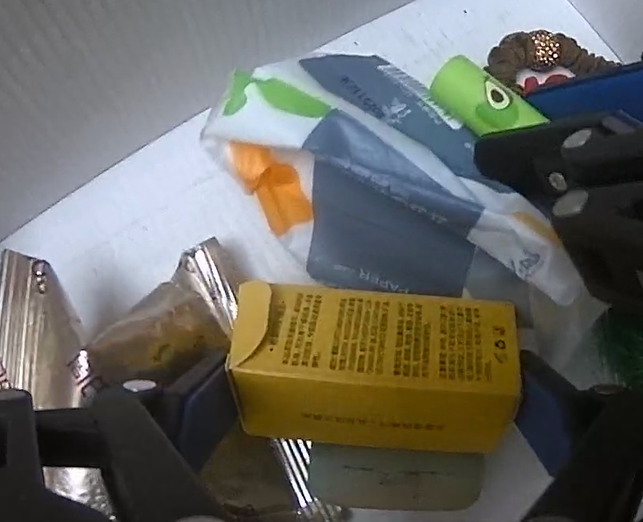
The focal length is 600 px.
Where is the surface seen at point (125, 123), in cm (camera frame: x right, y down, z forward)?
(-6.4, -4.3, 18.3)

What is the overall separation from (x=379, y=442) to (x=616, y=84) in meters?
0.11

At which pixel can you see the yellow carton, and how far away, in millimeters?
(376, 357), 139 millimeters

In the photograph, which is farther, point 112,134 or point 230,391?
point 112,134

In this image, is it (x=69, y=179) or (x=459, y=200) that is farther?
(x=69, y=179)

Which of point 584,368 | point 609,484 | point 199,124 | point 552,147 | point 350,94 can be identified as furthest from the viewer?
point 199,124

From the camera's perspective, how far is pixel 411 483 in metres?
0.16

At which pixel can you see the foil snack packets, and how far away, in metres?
(32,341), 0.143 metres

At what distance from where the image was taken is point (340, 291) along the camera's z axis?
0.504ft

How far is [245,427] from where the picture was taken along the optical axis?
152mm

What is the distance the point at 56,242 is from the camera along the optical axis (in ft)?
0.64

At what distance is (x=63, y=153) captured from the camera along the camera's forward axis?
0.18 m

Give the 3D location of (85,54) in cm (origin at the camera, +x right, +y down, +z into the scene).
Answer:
(-6.5, -5.4, 14.6)

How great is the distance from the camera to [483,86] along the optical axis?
0.16 meters

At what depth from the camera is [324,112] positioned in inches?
5.48

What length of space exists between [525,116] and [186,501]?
13.4cm

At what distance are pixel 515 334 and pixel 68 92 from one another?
13.7 cm

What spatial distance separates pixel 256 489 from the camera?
0.16 meters

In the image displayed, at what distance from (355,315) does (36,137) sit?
0.352 feet
